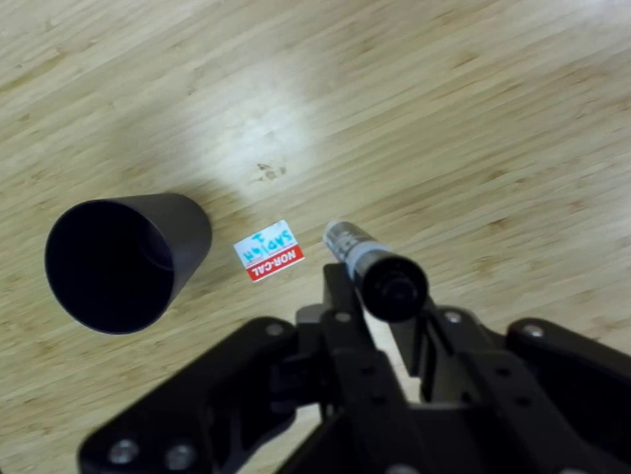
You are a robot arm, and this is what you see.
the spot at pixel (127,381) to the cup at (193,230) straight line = 194 millimetres
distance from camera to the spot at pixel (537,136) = 368 millimetres
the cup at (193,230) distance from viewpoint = 353 millimetres
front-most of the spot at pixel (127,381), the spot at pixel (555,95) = the spot at pixel (555,95)
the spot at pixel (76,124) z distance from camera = 393 millimetres
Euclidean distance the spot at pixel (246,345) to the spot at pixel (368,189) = 291 millimetres
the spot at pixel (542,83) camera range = 359 millimetres
